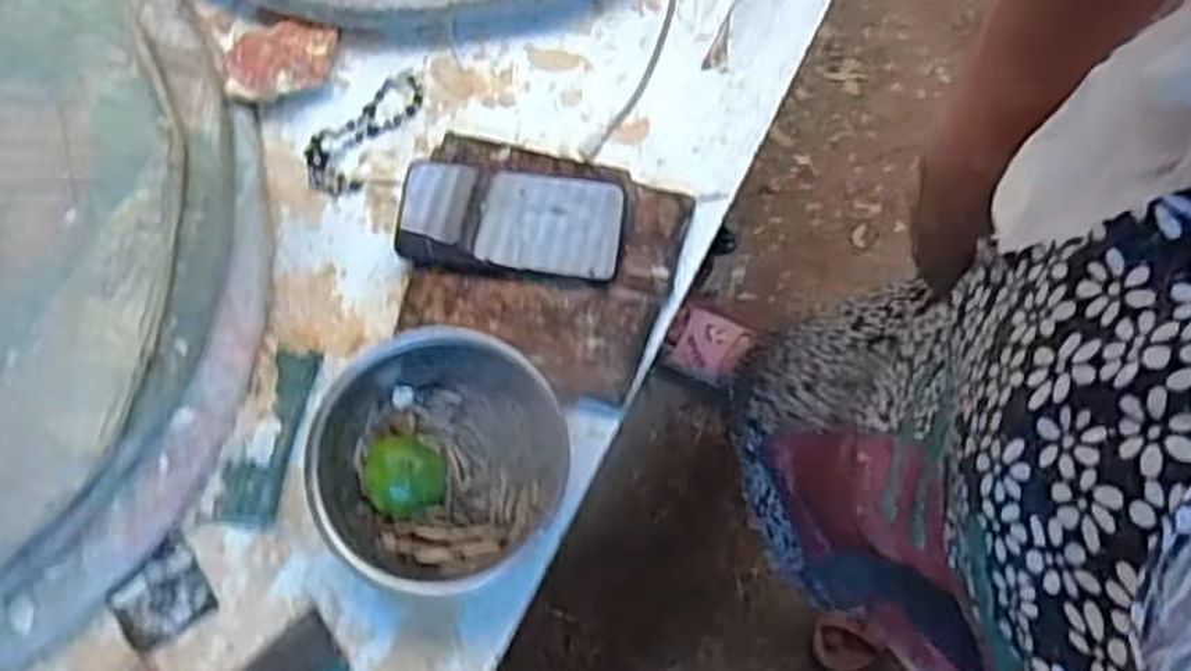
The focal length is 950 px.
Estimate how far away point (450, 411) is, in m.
0.61
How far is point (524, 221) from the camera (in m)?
0.68
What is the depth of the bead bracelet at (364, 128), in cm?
72.2
